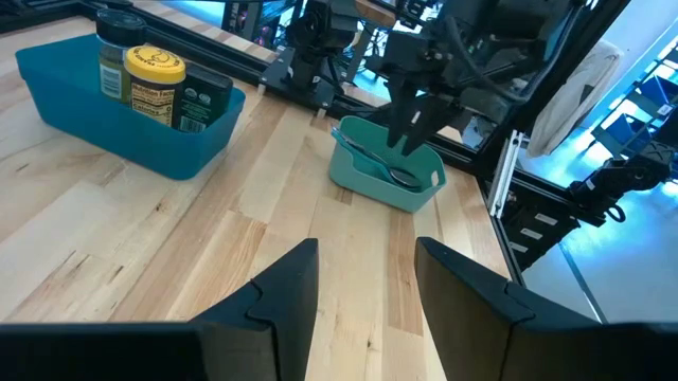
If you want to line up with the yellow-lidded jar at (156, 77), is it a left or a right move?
For the yellow-lidded jar at (156, 77), it's left.
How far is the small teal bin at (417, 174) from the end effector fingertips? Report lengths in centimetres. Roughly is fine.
43 centimeters in a straight line.
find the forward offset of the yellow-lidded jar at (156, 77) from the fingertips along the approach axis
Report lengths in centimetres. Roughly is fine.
Approx. 22 centimeters.
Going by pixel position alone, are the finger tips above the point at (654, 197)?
No.
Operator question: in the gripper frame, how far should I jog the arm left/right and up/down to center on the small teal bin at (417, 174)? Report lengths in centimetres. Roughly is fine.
Move 10 centimeters to the right and 9 centimeters down.
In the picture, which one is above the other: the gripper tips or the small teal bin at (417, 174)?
The small teal bin at (417, 174) appears above the gripper tips in the picture.
